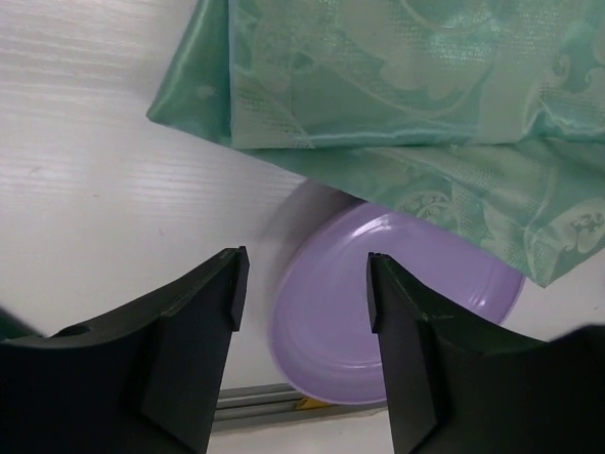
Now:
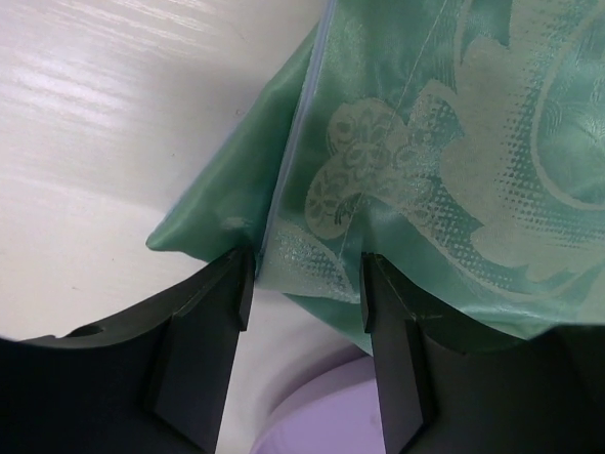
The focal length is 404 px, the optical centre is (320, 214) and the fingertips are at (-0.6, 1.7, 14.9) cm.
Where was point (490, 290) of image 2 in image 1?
[406, 112]
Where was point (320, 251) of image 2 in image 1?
[274, 105]
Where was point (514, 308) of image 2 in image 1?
[428, 128]
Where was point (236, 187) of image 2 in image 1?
[203, 60]
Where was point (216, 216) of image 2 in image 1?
[193, 87]
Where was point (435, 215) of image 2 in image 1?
[350, 62]
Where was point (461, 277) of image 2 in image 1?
[383, 106]
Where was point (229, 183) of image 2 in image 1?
[197, 58]
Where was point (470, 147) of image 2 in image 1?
[356, 1]
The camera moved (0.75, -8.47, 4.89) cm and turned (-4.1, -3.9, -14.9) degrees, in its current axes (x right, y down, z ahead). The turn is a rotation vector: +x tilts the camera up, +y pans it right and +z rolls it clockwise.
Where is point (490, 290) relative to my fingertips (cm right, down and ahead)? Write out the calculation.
In image 1: (406, 112)
Lens distortion: small
Without the rotation = (406, 112) rotated by (4.1, 3.9, 14.9) degrees = (465, 109)
Disparity in y = 109 - 290 = -181 px
Pixels from centre = 109 - 214 = -105 px
Depth = (focal length * move down - pixels from centre * move ahead) / disparity = (404 * (-8.47) - (-105) * 4.89) / (-181) = (-3421.88 - (-513.45)) / (-181) = -2908.43 / (-181) = 16.1 cm
Right of the camera = (x - centre x) * depth / focal length = (490 - 320) * 16.1 / 404 = 6.8 cm
Down from the camera = (y - centre y) * depth / focal length = (290 - 214) * 16.1 / 404 = 3.0 cm
From the fingertips = (right, down, depth) - fingertips = (6.8, 3.0, 16.1) - (-0.6, 1.7, 14.9) = (7.4, 1.3, 1.2) cm
Would the fingertips close on that exact spot? no
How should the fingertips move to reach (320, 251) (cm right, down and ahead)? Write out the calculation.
In image 1: (274, 105)
Lens distortion: small
Without the rotation = (274, 105) rotated by (4.1, 3.9, 14.9) degrees = (335, 69)
Disparity in y = 69 - 251 = -182 px
Pixels from centre = 69 - 214 = -145 px
Depth = (focal length * move down - pixels from centre * move ahead) / disparity = (404 * (-8.47) - (-145) * 4.89) / (-182) = (-3421.88 - (-709.05)) / (-182) = -2712.83 / (-182) = 14.9 cm
Right of the camera = (x - centre x) * depth / focal length = (320 - 320) * 14.9 / 404 = 0.0 cm
Down from the camera = (y - centre y) * depth / focal length = (251 - 214) * 14.9 / 404 = 1.4 cm
From the fingertips = (right, down, depth) - fingertips = (0.0, 1.4, 14.9) - (-0.6, 1.7, 14.9) = (0.6, -0.3, 0.0) cm
Would the fingertips close on that exact spot? yes
